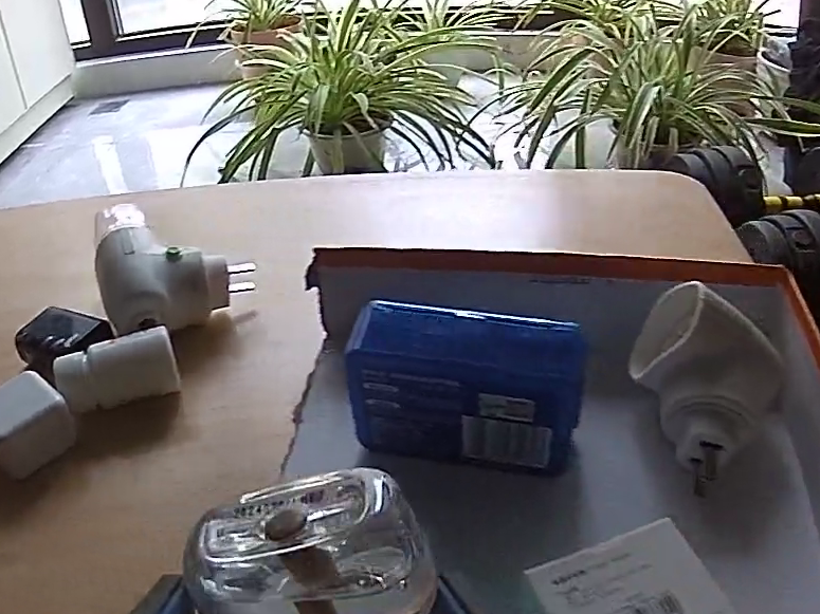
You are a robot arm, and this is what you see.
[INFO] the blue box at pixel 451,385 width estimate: 2 inches
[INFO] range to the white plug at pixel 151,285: 15 inches
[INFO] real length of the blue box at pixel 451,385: 3 inches
